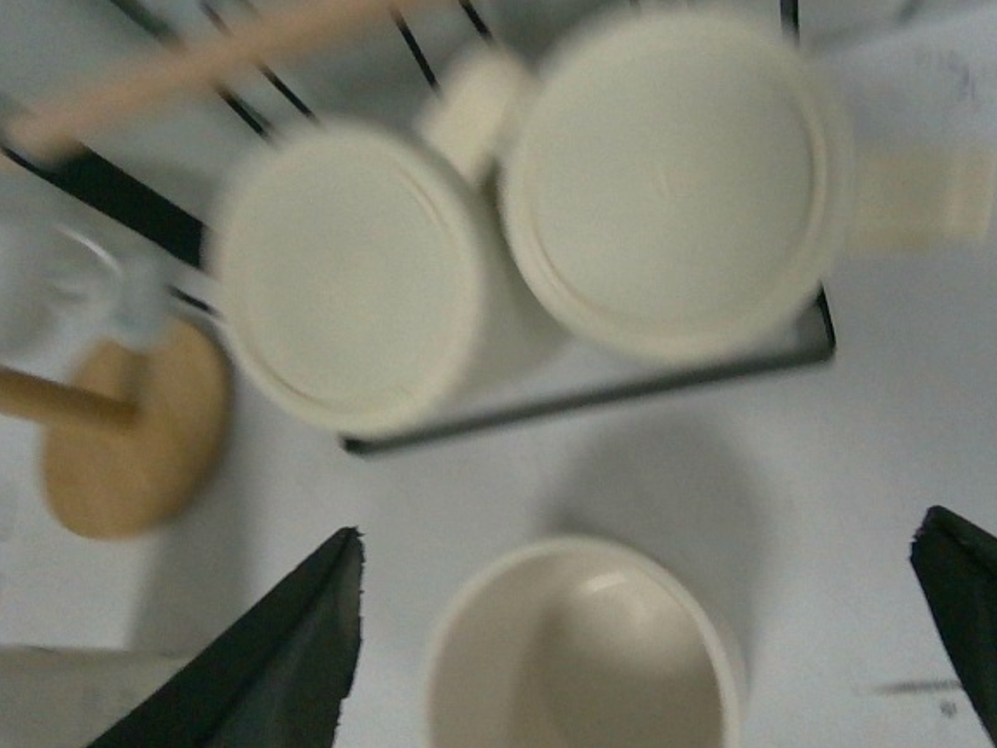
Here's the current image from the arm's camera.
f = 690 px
(1) What move do the gripper fingers need, in their own frame, to reach the cup seen at (688, 179)?
Solution: 0.8 in to the right, 1.3 in up, 2.7 in forward
